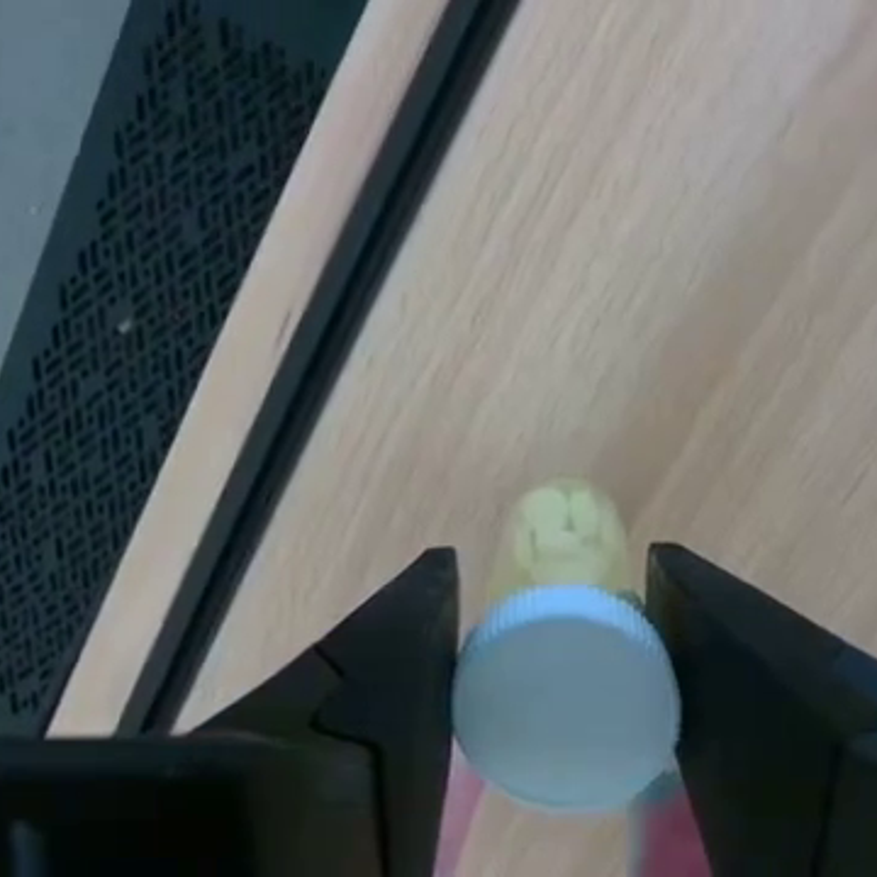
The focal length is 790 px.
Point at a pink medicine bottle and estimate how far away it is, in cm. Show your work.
Position in the image: (568, 702)
Endpoints: (464, 646), (663, 646)
Size in pixels = 663 - 464 = 199 px
True size ≈ 2.2 cm
Depth = focal length · true size / size in pixels = 790 · 2.2 / 199 = 8.7 cm
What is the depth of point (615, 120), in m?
0.147
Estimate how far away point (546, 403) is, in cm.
15.5
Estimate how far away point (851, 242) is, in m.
0.141
